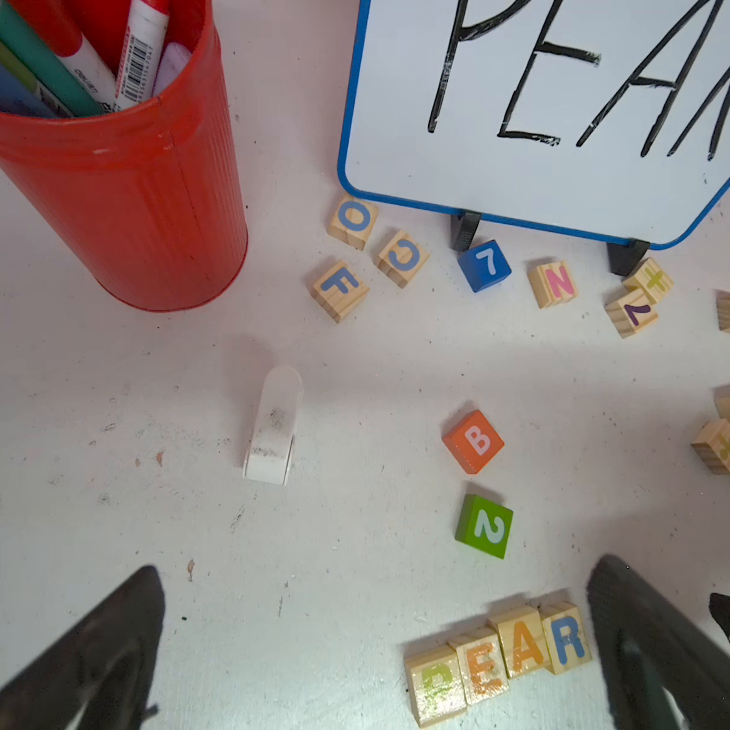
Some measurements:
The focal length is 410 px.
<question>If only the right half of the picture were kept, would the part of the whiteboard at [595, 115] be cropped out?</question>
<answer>No.</answer>
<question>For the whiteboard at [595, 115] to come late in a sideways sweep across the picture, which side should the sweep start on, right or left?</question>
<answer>Left.</answer>
